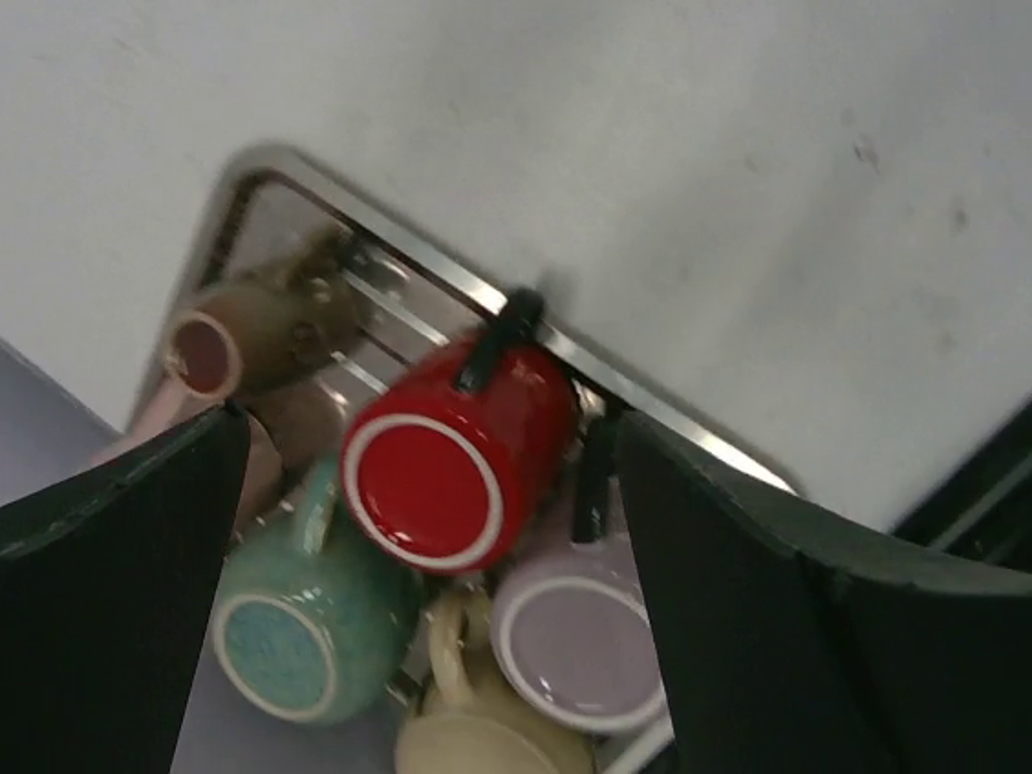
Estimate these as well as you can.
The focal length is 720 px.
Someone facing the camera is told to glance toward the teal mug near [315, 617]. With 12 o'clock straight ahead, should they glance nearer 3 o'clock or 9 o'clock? 3 o'clock
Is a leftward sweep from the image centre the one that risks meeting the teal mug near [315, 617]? yes
